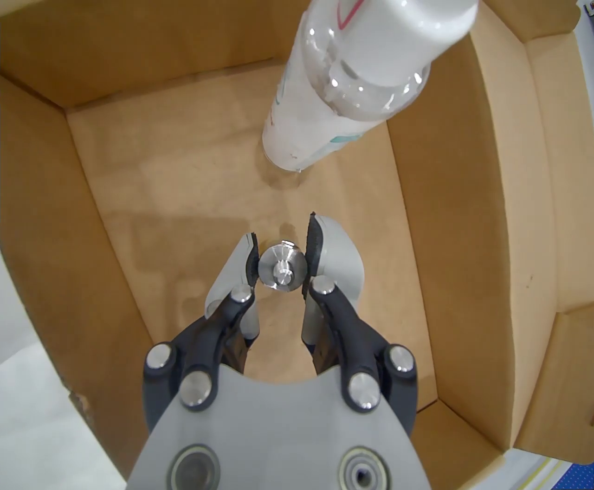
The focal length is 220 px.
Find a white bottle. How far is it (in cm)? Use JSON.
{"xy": [343, 73], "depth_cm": 5.5}
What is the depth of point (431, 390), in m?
0.199
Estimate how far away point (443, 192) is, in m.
0.140
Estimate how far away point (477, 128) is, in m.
0.109
